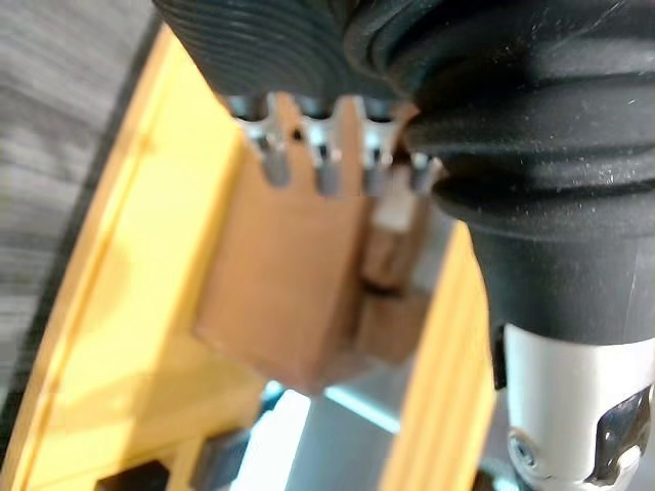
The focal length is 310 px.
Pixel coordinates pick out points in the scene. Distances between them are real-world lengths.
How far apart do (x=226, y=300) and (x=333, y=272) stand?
0.207 m

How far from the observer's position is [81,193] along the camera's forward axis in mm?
555

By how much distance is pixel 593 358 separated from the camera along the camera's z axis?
0.203 feet

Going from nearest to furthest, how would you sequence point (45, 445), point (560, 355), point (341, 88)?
1. point (560, 355)
2. point (341, 88)
3. point (45, 445)

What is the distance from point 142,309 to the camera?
0.486 meters

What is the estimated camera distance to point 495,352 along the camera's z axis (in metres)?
0.081

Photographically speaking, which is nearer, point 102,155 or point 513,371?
point 513,371

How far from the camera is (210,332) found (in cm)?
53.8

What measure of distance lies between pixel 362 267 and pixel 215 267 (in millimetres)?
270

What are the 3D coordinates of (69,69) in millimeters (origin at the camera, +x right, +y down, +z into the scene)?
(-434, -301, 495)

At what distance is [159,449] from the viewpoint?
585mm

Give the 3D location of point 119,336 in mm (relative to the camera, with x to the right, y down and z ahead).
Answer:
(-329, 122, 467)

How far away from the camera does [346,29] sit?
0.221ft

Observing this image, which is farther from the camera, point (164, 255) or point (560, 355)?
point (164, 255)

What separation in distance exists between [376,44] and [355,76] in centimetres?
2.7

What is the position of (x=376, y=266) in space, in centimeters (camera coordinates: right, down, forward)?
(6.2, 1.8, 48.9)

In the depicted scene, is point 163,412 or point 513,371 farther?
point 163,412

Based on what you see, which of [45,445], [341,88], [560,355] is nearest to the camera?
[560,355]

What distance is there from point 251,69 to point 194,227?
0.492 meters

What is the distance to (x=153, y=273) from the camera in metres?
0.484

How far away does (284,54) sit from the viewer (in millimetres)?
82

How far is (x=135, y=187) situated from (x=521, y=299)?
49.9 cm

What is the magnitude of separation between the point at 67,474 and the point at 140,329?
0.229 m
